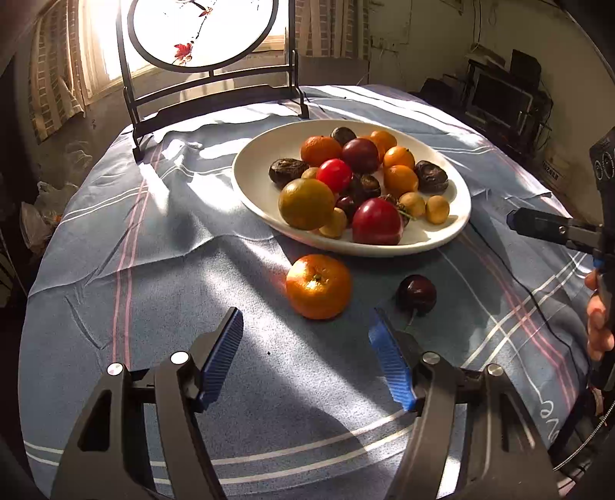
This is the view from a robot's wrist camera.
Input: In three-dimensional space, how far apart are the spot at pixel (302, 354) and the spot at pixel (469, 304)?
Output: About 14.1 centimeters
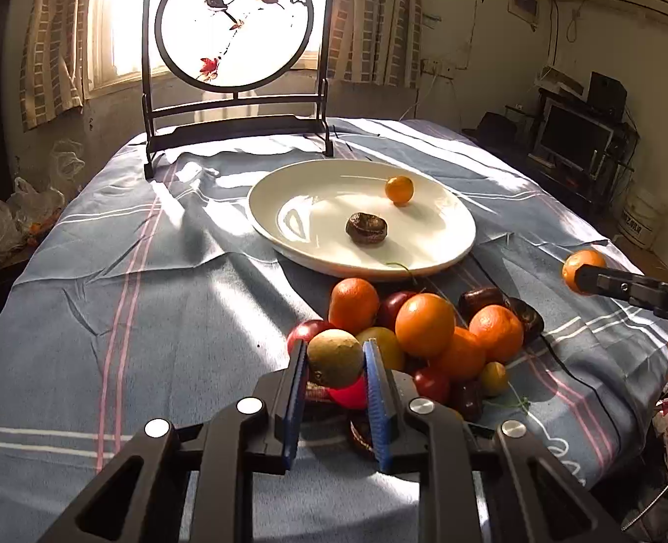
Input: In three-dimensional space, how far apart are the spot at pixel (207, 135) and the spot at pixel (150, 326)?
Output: About 43.7 centimeters
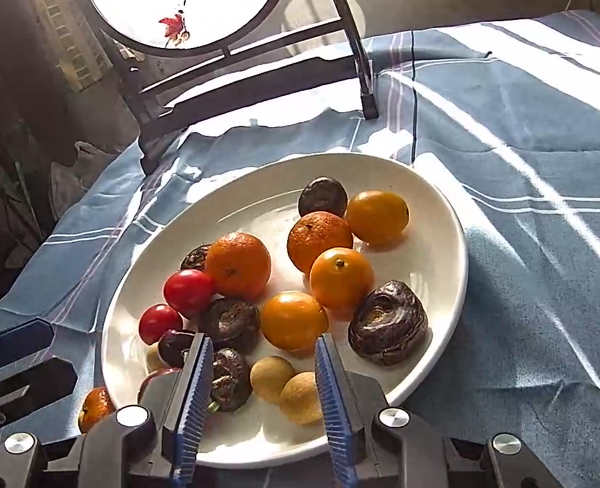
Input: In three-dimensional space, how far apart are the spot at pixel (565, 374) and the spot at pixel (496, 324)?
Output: About 5.2 centimeters
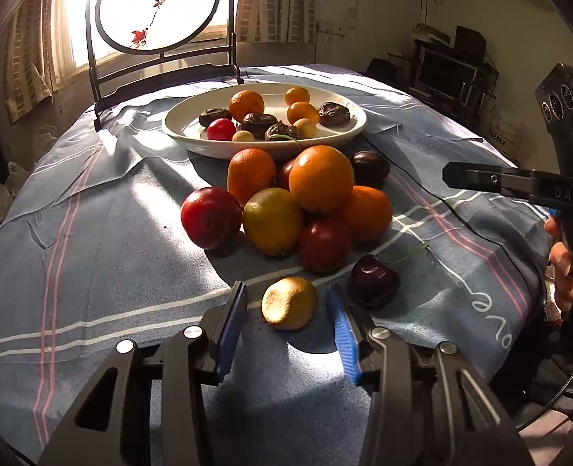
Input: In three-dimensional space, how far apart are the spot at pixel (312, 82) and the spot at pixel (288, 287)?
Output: About 60.3 centimeters
